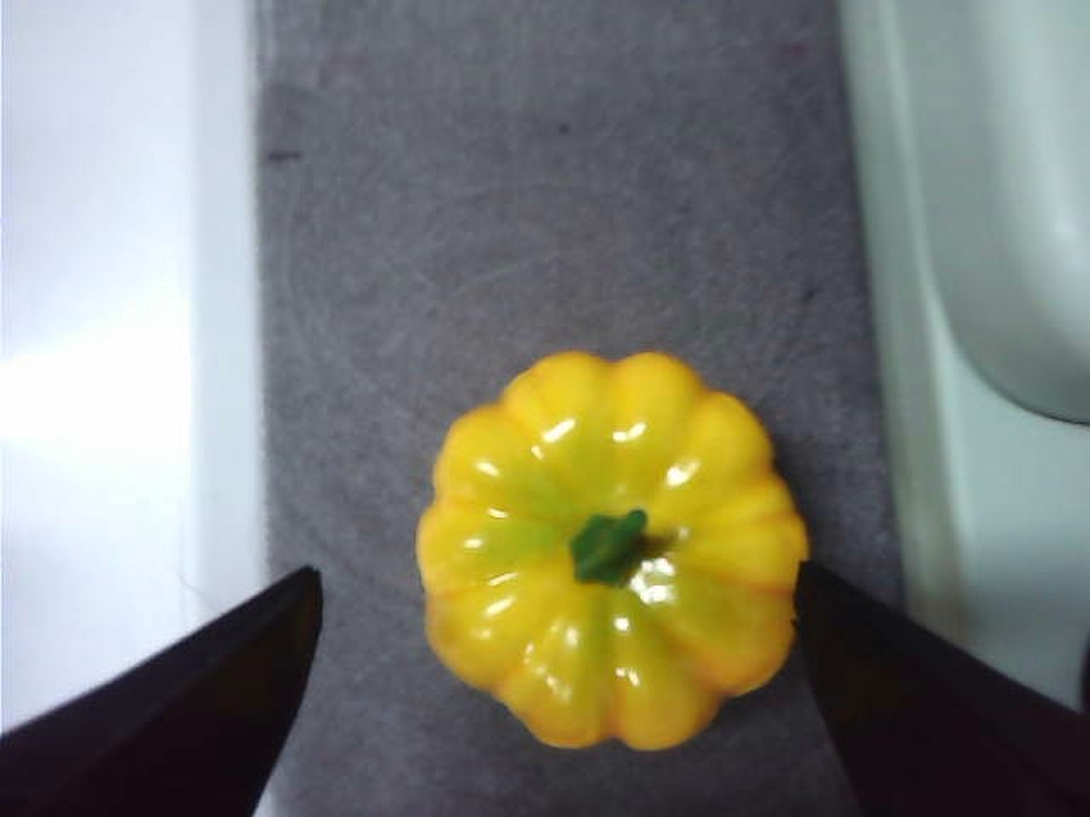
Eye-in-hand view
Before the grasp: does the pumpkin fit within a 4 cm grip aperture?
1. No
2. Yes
1
